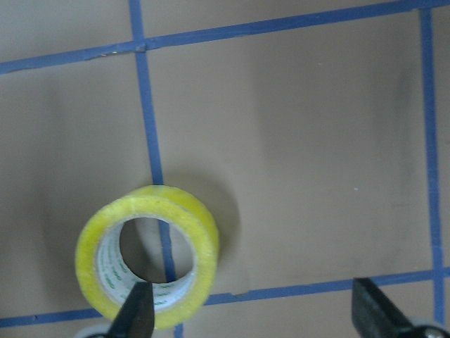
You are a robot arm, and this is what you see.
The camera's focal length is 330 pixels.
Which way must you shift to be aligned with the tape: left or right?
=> Left.
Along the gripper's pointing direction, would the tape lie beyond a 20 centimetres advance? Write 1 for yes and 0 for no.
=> 0
